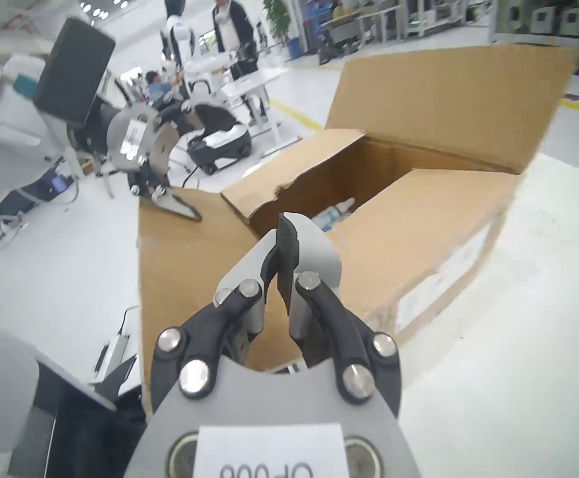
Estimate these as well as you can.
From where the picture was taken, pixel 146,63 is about 160 inches away.
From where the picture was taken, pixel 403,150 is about 12 inches away.
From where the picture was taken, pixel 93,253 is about 82 inches away.
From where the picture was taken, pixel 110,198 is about 117 inches away.
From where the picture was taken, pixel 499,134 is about 8 inches away.
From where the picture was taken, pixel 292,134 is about 95 inches away.
